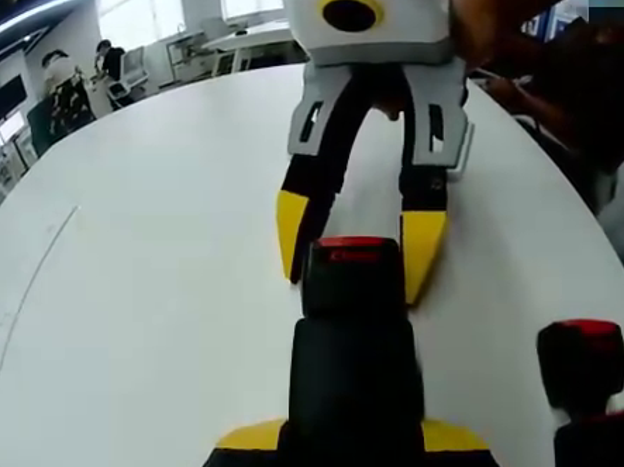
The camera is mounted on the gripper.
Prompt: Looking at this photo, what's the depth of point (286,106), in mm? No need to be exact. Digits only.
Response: 364

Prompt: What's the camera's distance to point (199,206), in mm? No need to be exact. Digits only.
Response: 230

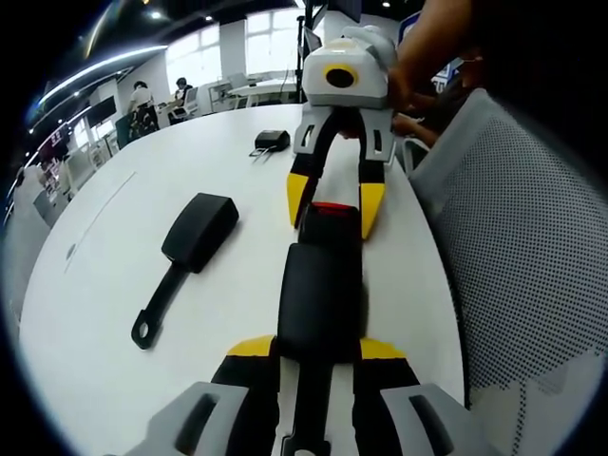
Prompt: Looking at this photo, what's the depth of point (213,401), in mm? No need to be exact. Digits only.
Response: 49

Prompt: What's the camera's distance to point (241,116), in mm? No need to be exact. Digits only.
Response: 480

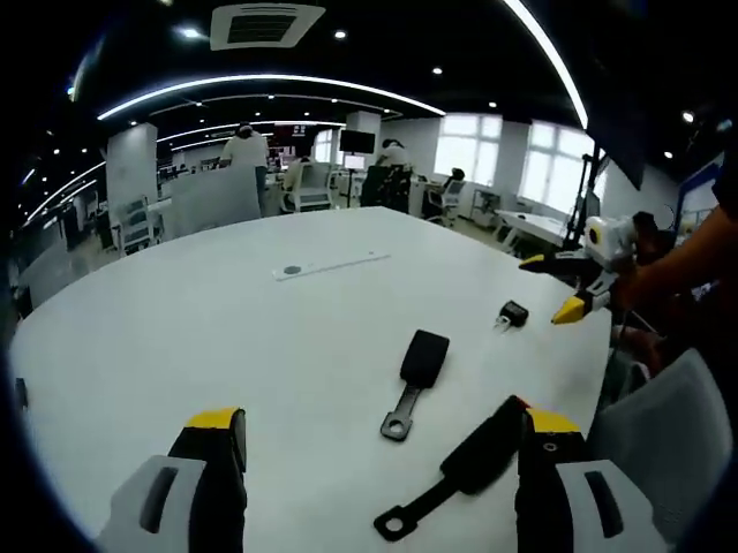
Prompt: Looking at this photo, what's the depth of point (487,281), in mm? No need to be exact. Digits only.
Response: 564

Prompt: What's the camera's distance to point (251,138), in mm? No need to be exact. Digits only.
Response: 1772

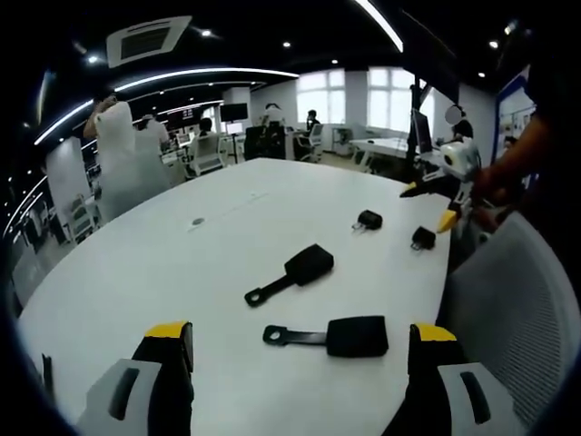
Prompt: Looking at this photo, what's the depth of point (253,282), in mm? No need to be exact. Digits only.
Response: 306

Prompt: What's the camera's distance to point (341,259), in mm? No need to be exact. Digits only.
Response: 346

